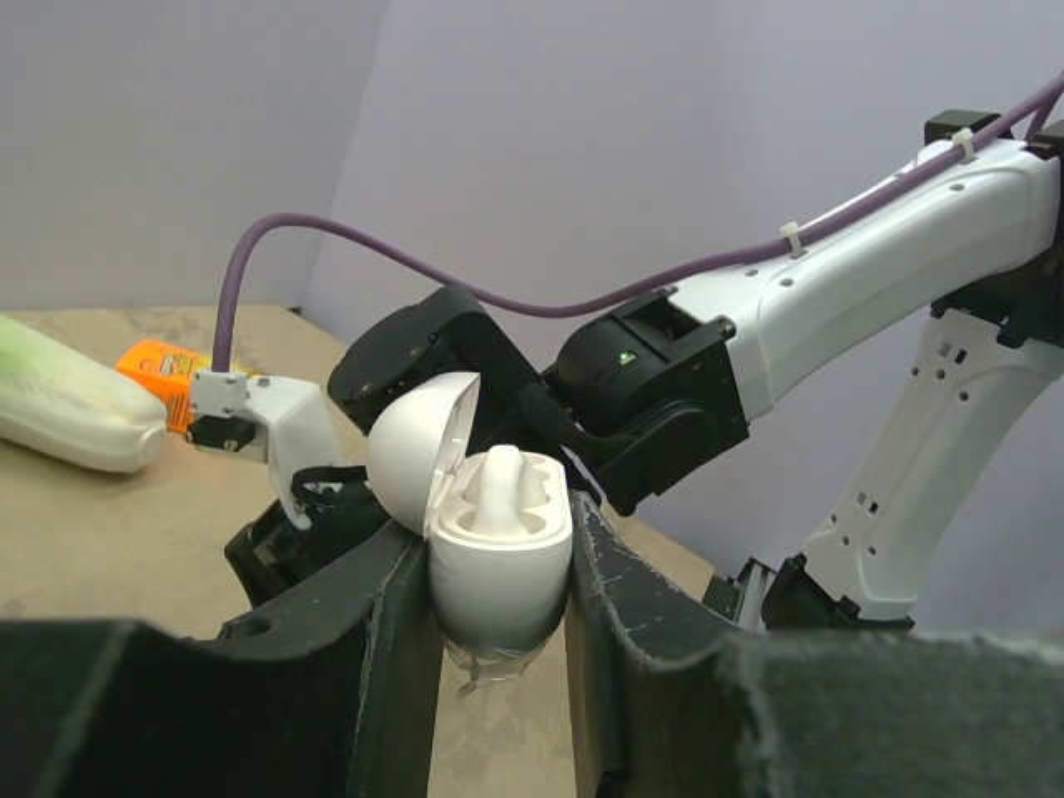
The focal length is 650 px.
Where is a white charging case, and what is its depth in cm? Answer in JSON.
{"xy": [492, 516], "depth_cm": 10.2}
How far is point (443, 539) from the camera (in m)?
0.101
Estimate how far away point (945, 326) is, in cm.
37.3
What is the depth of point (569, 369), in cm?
30.2
